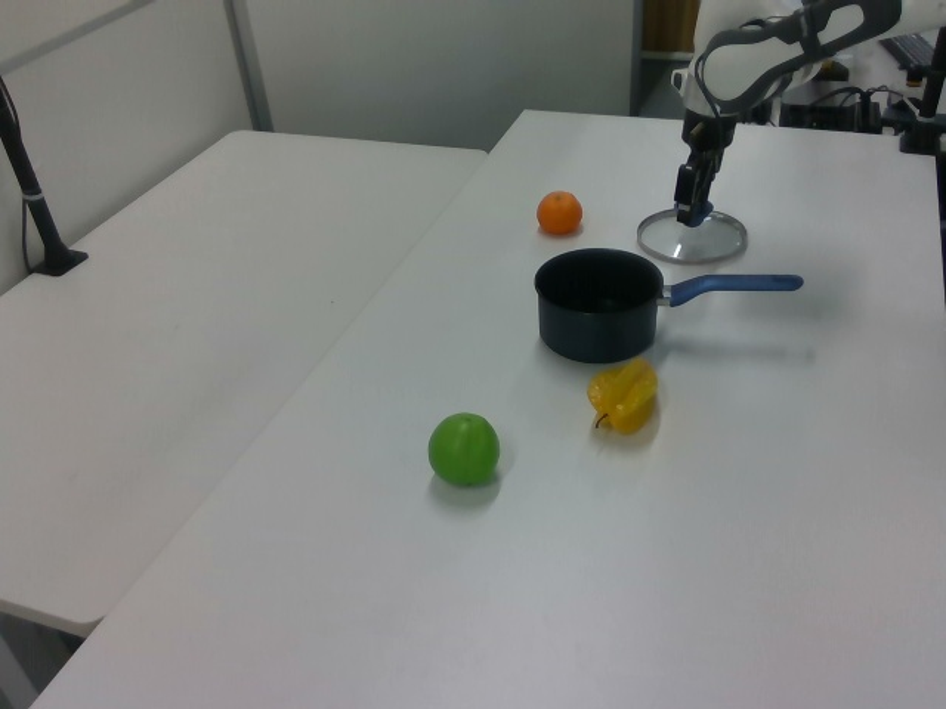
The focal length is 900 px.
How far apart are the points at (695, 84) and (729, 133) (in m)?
0.09
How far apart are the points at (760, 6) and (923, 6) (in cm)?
23.8
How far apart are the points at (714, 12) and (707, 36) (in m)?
0.03
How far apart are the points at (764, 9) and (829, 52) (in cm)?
16.9
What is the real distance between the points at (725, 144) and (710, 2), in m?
0.20
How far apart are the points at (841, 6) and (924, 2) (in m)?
0.08
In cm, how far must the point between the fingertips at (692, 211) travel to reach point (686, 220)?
4.8
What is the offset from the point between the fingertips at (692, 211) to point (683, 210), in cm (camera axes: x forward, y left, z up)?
-4.8, 2.5, -0.5
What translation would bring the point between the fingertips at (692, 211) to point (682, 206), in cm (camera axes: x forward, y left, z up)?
-5.0, 2.8, 0.1
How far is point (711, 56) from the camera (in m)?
1.13
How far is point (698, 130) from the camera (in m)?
1.30
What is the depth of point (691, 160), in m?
1.33
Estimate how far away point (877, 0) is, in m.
0.98
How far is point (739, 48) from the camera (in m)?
1.10
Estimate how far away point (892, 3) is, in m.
0.98
